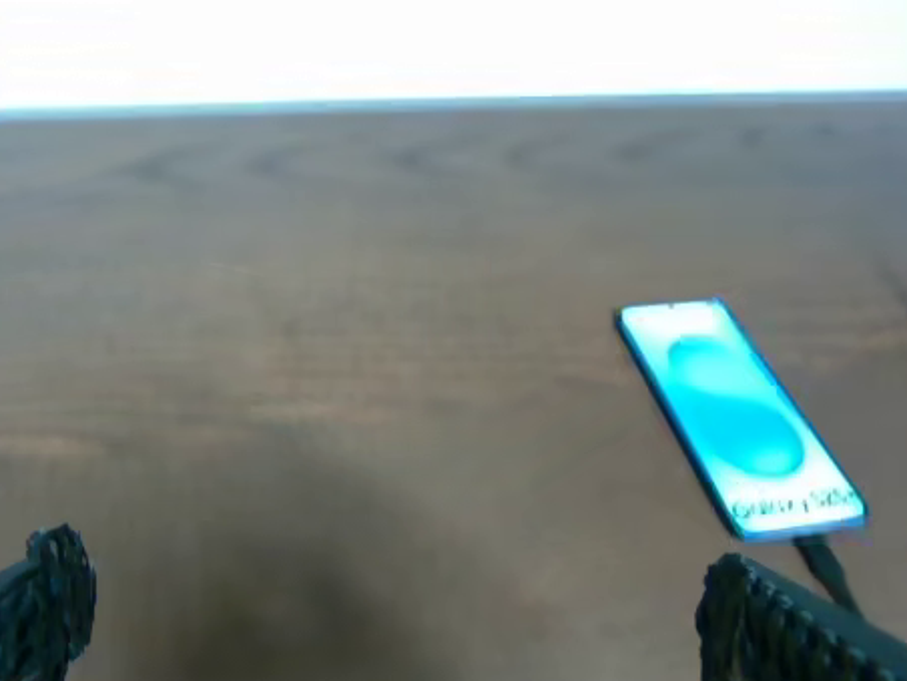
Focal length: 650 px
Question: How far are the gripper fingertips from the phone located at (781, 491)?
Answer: The gap from the gripper tips to the phone located at (781, 491) is around 302 mm.

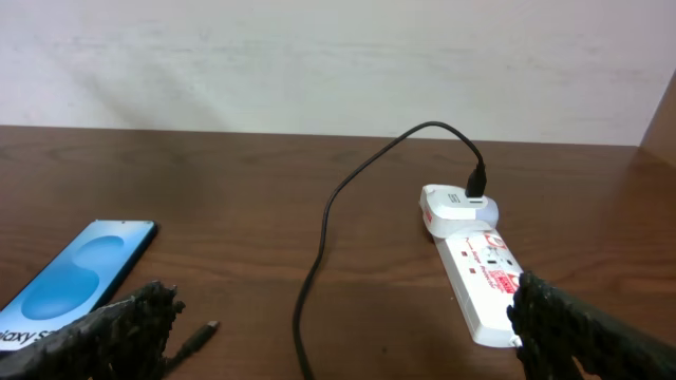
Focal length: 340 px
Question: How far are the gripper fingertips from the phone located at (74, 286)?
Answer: The gap from the gripper tips to the phone located at (74, 286) is around 316 mm.

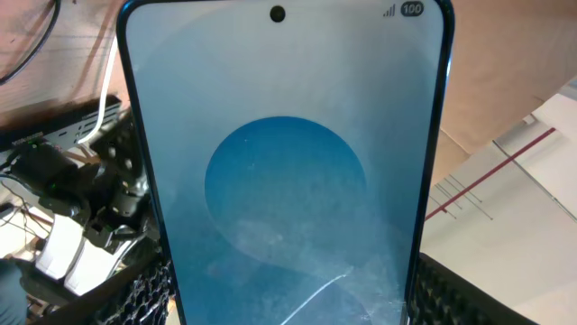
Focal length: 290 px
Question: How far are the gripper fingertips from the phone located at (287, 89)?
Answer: The gap from the gripper tips to the phone located at (287, 89) is around 57 mm.

